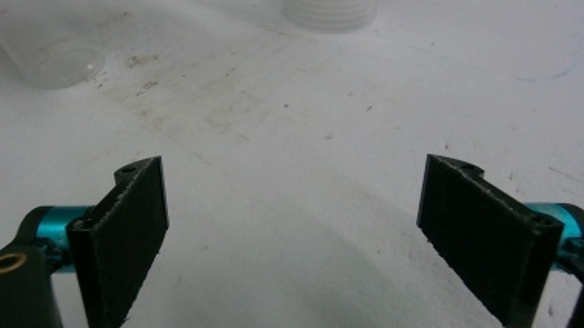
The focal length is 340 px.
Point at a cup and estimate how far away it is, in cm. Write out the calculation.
Location: (330, 2)
Edge pixels: (284, 3), (376, 3)
Span in the image = 376 - 284 = 92 px
Real span: about 6.5 cm
Distance = focal length * real span / span in the image = 340 * 6.5 / 92 = 24.0 cm
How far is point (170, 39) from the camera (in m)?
0.238
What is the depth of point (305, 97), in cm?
18.7
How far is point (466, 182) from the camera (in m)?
0.078
